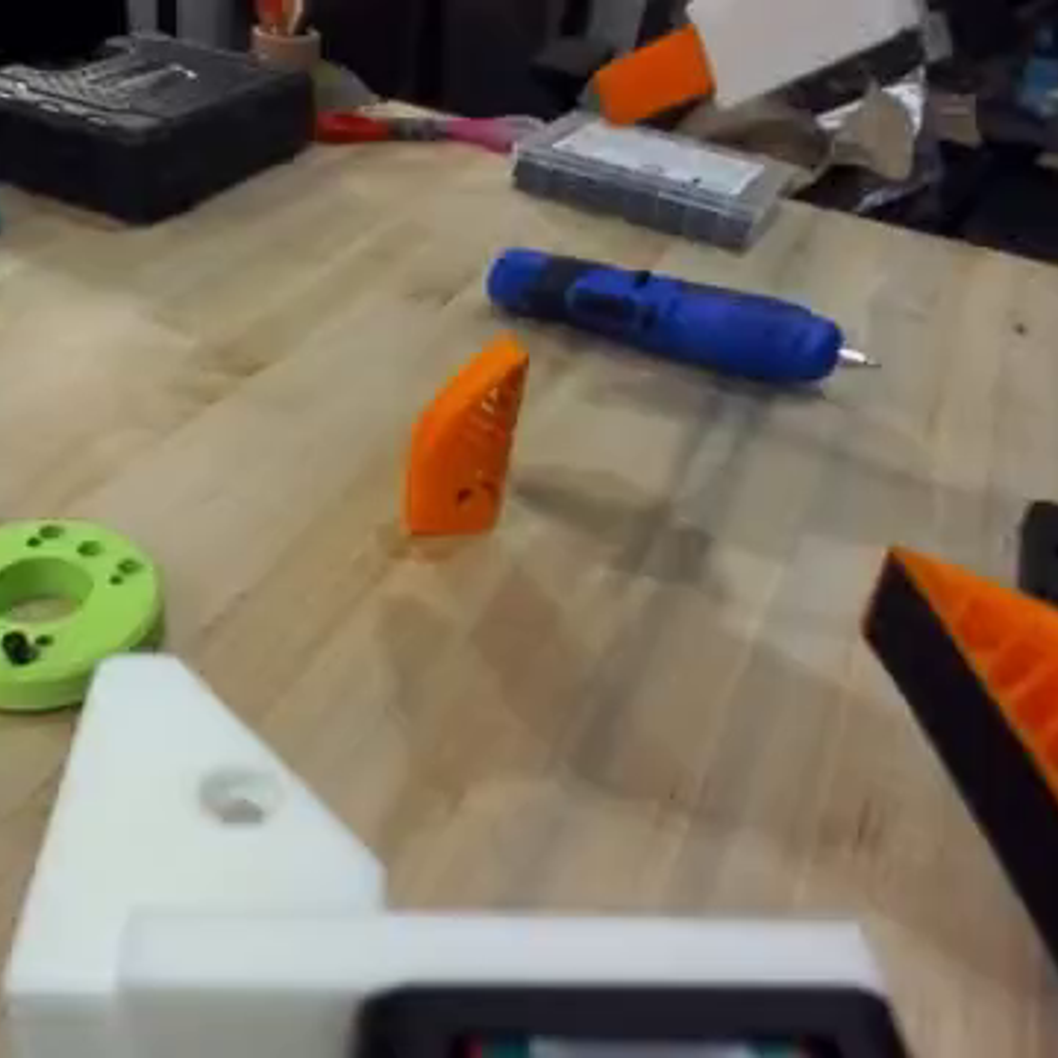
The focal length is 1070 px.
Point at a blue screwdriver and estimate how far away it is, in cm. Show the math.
Location: (668, 312)
Opposite edges: (485, 282), (865, 360)
Span in the image = √((865 − 485)² + (360 − 282)²) = 388 px
Real span ≈ 23.6 cm
Distance from the camera = focal length × real span / span in the image = 1070 × 23.6 / 388 = 65.1 cm
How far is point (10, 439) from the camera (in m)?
0.503
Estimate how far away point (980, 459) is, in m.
0.574
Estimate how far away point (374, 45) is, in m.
1.691
